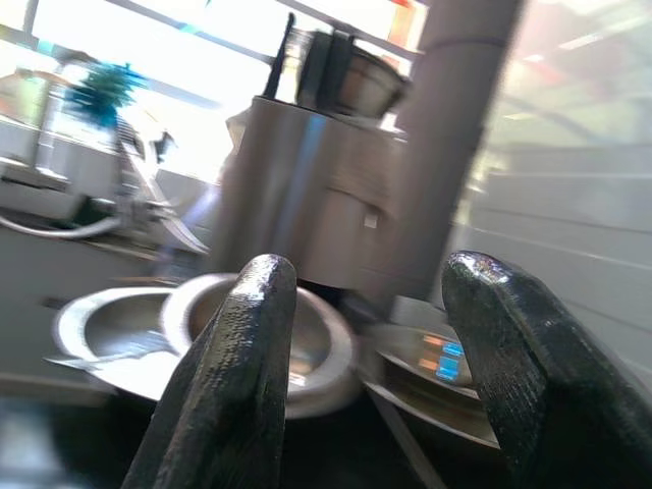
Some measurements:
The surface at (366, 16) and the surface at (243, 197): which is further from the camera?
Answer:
the surface at (366, 16)
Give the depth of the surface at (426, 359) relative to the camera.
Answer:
37.0cm
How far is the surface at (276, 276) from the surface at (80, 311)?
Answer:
23.7cm
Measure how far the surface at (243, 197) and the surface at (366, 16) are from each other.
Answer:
51.9cm
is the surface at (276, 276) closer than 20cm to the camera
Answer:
yes
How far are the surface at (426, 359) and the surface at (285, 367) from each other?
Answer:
31.4cm
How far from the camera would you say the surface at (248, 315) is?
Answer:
6.8cm
